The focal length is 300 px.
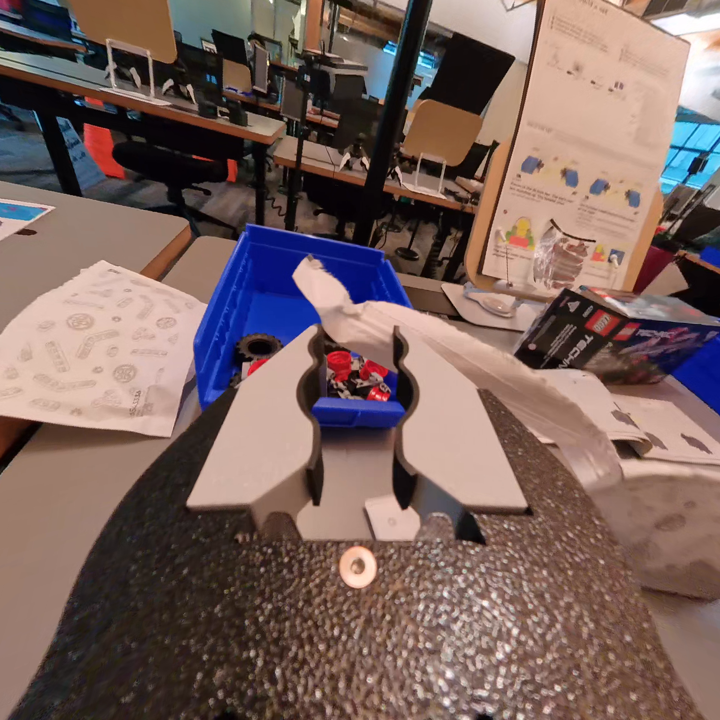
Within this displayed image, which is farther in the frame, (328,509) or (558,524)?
(328,509)

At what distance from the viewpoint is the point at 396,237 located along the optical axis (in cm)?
314.2

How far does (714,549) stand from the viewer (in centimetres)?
23.4

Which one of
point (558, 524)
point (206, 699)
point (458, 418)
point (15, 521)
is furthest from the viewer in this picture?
point (15, 521)

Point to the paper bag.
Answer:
(447, 350)

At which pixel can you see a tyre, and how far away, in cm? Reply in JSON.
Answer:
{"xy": [259, 345], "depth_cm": 36.5}

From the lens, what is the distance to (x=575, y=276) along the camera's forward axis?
53.0 cm

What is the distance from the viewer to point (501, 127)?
16.000 ft

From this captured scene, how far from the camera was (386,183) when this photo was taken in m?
1.49

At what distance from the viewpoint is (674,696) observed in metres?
0.04

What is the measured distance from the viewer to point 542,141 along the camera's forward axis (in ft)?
1.54

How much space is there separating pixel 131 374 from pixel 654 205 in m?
0.82

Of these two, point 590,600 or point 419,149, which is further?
point 419,149

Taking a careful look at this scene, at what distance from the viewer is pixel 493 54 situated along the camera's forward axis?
1246 millimetres

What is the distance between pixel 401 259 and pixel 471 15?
4.51 meters

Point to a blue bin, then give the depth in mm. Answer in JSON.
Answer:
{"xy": [273, 268], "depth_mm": 471}

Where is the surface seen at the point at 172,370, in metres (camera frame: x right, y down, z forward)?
(-0.183, 0.010, 0.295)

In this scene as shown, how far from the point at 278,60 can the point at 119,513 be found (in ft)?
17.94

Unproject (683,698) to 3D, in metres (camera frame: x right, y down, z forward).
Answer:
(0.044, 0.046, 0.041)
